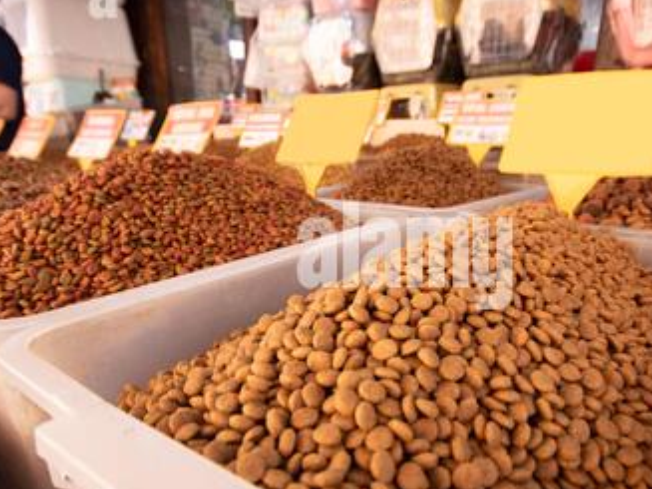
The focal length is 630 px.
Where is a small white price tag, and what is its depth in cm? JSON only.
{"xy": [190, 126], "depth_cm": 83.4}
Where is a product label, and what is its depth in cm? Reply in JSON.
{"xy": [483, 120], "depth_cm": 79.2}
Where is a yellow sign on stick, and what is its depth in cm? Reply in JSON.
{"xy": [591, 128], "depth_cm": 56.7}
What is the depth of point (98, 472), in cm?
26.2
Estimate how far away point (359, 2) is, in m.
1.078
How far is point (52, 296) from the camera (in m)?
0.447
